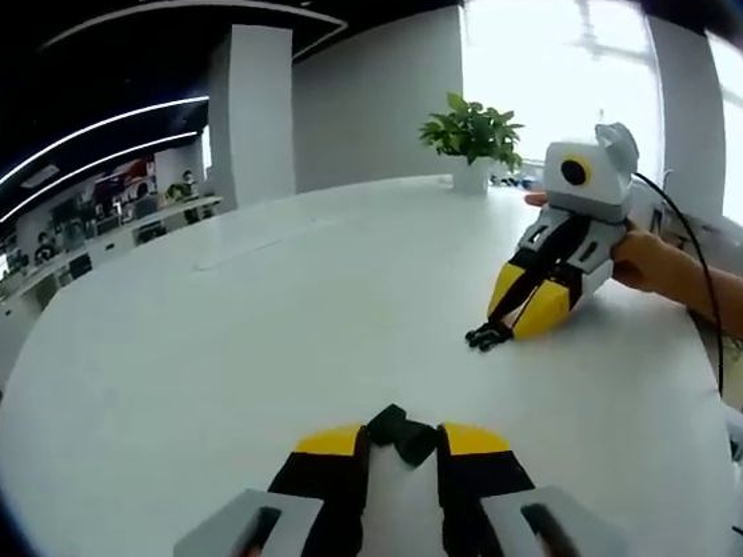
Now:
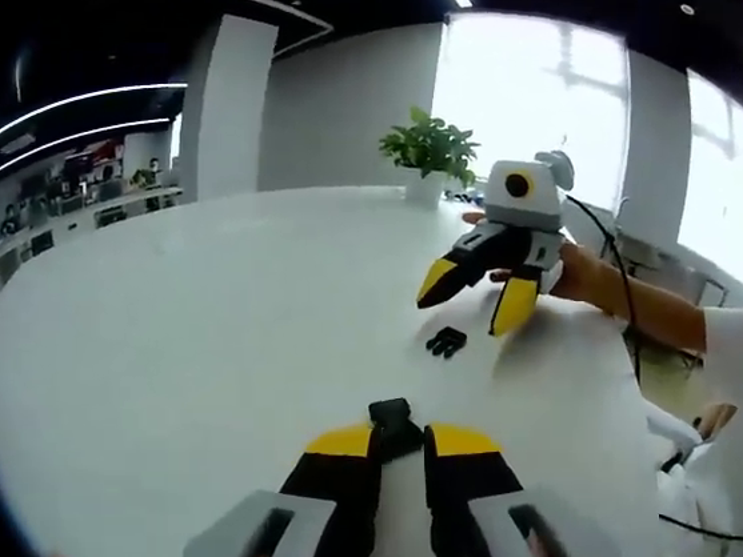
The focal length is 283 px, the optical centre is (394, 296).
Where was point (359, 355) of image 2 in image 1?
[443, 385]
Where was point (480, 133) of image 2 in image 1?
[516, 114]
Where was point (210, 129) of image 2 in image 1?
[240, 137]
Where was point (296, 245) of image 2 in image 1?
[349, 250]
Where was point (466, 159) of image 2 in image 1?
[510, 142]
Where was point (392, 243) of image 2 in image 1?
[452, 239]
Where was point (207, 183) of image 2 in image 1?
[245, 189]
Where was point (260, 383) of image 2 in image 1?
hidden
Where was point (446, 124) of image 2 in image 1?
[484, 107]
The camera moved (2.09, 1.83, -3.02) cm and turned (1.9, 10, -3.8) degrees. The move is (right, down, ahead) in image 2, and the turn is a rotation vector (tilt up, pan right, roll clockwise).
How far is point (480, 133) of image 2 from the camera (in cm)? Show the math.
In image 1: (516, 114)
Lens distortion: too large to triangulate
Depth ≈ 203.3 cm
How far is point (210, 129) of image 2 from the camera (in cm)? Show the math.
In image 1: (240, 137)
Lens distortion: too large to triangulate
Depth ≈ 185.2 cm
